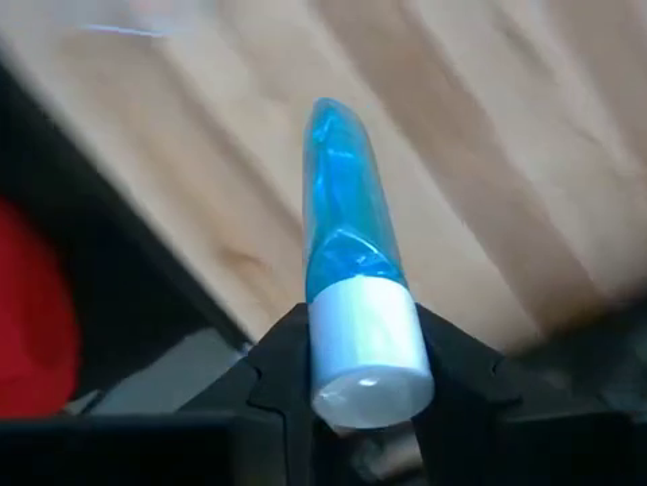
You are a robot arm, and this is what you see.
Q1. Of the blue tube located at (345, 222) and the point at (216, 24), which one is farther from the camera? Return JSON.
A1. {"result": "point at (216, 24)"}

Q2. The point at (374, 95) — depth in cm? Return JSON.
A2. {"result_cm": 26.3}

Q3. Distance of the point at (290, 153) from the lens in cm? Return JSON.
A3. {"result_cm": 28.6}

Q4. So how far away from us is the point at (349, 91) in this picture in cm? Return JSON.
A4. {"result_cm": 26.5}

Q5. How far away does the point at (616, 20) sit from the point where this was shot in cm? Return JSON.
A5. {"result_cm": 22.7}

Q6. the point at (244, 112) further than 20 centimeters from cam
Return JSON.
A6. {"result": true}

